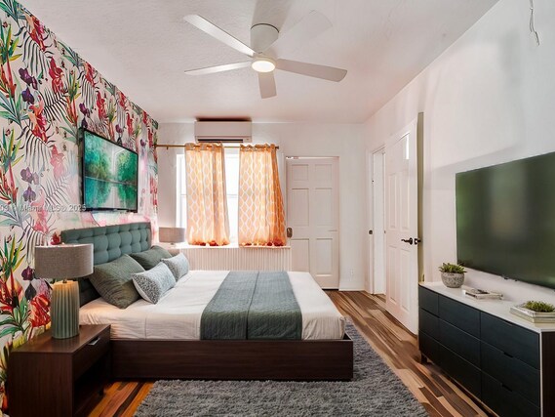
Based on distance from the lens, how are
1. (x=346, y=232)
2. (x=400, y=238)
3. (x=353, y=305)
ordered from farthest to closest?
(x=346, y=232) → (x=353, y=305) → (x=400, y=238)

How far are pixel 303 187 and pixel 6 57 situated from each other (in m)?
3.95

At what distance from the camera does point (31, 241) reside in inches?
88.2

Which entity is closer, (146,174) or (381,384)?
(381,384)

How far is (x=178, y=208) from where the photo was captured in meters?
5.19

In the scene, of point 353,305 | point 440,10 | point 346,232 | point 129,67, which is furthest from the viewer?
point 346,232

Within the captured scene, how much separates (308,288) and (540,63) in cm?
239

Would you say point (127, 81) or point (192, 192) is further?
point (192, 192)

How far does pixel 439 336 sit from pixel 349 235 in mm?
2833

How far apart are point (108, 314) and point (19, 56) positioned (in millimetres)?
1834

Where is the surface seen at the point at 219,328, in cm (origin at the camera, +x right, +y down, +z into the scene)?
(-43, 89, 251)

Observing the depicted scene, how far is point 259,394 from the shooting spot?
2331 mm

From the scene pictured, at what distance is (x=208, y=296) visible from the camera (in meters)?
3.00

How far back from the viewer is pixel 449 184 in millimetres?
2892

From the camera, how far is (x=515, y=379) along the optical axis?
5.94ft

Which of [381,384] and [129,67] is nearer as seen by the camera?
[381,384]

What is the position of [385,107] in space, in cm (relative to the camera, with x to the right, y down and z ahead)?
(138, -128, 433)

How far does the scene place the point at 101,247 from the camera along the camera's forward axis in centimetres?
303

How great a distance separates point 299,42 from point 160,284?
2.22 meters

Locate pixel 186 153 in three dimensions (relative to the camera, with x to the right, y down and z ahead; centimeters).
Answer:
(-134, -81, 501)

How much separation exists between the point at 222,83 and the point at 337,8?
63.5 inches

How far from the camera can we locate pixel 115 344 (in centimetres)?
252

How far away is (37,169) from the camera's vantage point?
2.31m
